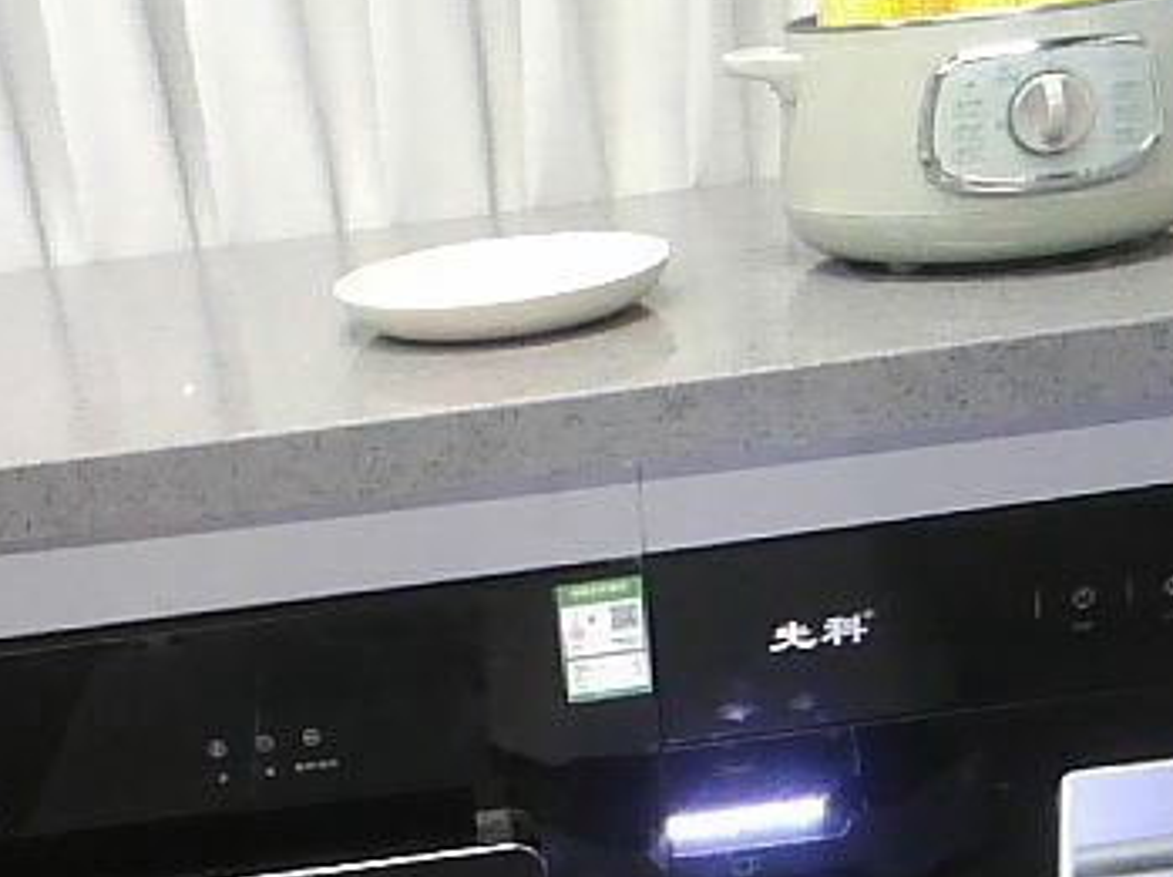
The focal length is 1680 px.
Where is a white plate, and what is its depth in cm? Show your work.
Position in the image: (499, 304)
Endpoints: (345, 303), (656, 272)
Span in the image = √((656 − 345)² + (303 − 272)²) = 313 px
Actual span ≈ 17.1 cm
Distance = focal length × actual span ÷ span in the image = 1680 × 17.1 ÷ 313 = 91.8 cm
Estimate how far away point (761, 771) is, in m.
0.887
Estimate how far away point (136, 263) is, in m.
1.339
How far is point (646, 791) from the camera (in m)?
0.889
